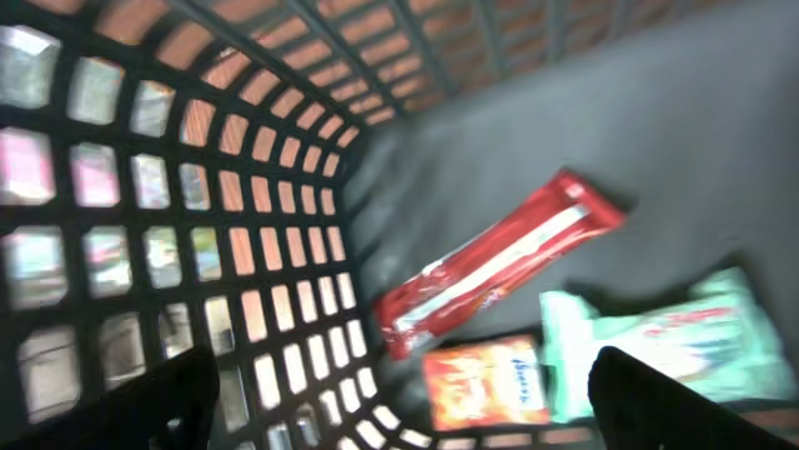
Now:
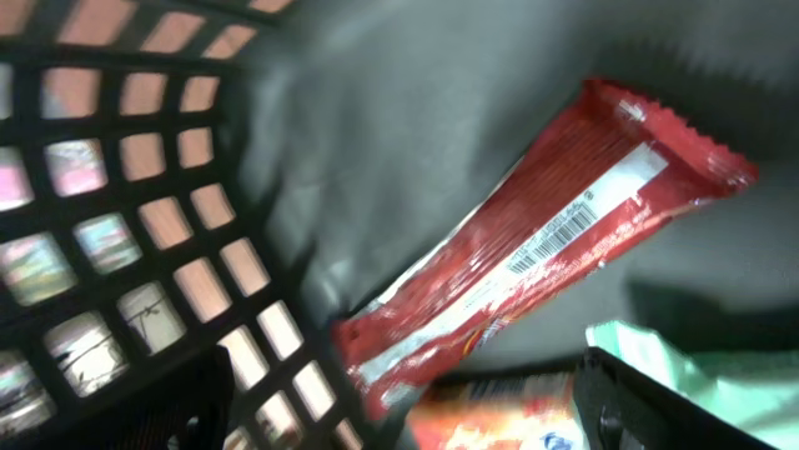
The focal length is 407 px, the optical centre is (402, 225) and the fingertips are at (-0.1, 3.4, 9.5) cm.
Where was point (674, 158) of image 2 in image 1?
[591, 209]
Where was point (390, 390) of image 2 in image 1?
[417, 336]
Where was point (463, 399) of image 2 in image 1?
[462, 346]
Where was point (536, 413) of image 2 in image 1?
[508, 346]
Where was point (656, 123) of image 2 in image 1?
[586, 193]
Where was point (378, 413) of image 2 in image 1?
[401, 357]
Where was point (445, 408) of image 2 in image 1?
[450, 350]
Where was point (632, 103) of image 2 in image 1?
[578, 184]
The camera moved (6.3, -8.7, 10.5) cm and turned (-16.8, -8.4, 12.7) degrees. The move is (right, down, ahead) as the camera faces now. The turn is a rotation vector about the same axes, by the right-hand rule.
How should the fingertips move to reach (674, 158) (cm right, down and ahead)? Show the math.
Same point in image 1: (591, 209)
Lens distortion: small
With the camera's turn undone = (591, 209) rotated by (16.8, 8.4, -12.7) degrees = (664, 21)
Shift in y = 21 - 158 = -137 px
Pixels from centre = 21 - 225 = -204 px
Depth = (focal length * move down - pixels from centre * move ahead) / shift = (407 * (-8.7) - (-204) * 10.5) / (-137) = (-3540.9 - (-2142)) / (-137) = -1398.9 / (-137) = 10.2 cm
Right of the camera = (x - centre x) * depth / focal length = (674 - 402) * 10.2 / 407 = 6.8 cm
Down from the camera = (y - centre y) * depth / focal length = (158 - 225) * 10.2 / 407 = -1.7 cm
Offset = (right, down, depth) - fingertips = (6.8, -1.7, 10.2) - (-0.1, 3.4, 9.5) = (6.9, -5.1, 0.7) cm
Between the fingers? no
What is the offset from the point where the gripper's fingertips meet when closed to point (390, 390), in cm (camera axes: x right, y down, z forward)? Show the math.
Same point in image 1: (417, 336)
Lens distortion: small
With the camera's turn undone = (417, 336) rotated by (16.8, 8.4, -12.7) degrees = (487, 203)
Shift in y = 203 - 390 = -187 px
Pixels from centre = 203 - 225 = -22 px
Depth = (focal length * move down - pixels from centre * move ahead) / shift = (407 * (-8.7) - (-22) * 10.5) / (-187) = (-3540.9 - (-231)) / (-187) = -3309.9 / (-187) = 17.7 cm
Right of the camera = (x - centre x) * depth / focal length = (390 - 402) * 17.7 / 407 = -0.5 cm
Down from the camera = (y - centre y) * depth / focal length = (390 - 225) * 17.7 / 407 = 7.2 cm
Offset = (right, down, depth) - fingertips = (-0.5, 7.2, 17.7) - (-0.1, 3.4, 9.5) = (-0.4, 3.8, 8.2) cm
Between the fingers? no
